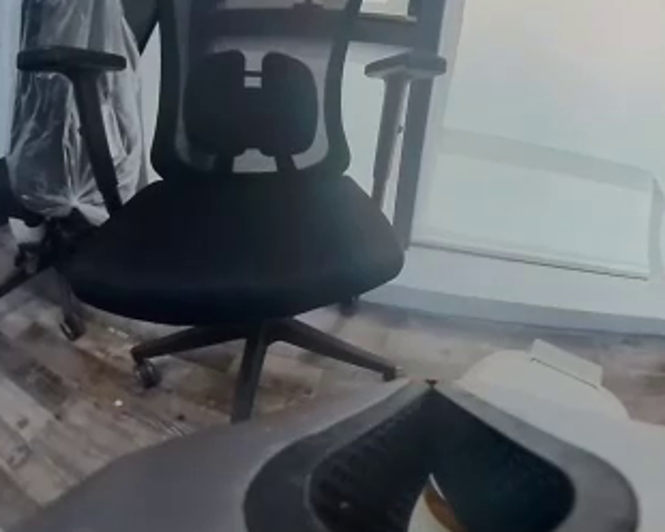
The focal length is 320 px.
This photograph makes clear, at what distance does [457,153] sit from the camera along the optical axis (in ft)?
3.688

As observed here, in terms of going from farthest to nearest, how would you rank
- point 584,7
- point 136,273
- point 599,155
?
point 599,155
point 584,7
point 136,273

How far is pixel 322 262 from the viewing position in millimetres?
496

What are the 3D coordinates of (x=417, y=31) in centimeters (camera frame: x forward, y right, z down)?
(89.4, 24.9, -79.6)

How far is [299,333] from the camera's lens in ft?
2.648

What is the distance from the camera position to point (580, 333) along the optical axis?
93.7 centimetres

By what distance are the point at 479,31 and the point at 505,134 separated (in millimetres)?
401

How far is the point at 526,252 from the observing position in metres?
1.214

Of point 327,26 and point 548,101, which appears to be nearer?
point 327,26

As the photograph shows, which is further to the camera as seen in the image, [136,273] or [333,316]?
[333,316]

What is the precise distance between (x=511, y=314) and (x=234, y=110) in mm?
1053

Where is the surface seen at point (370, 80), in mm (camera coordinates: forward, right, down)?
(1070, 111, -681)

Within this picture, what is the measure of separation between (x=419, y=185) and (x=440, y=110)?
1.012ft

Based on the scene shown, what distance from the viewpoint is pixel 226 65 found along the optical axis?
0.712 metres

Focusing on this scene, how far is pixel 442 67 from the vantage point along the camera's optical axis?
0.417m

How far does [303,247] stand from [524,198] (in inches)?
40.18

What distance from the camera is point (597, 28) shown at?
700 mm

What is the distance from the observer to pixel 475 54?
3.017 feet

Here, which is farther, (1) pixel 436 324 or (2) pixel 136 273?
(1) pixel 436 324

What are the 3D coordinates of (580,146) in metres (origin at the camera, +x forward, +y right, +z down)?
(0.935, 0.931, -0.446)

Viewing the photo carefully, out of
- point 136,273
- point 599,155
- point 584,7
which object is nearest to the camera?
point 136,273

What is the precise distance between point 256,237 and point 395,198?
0.762 meters

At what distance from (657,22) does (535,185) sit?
84.2cm
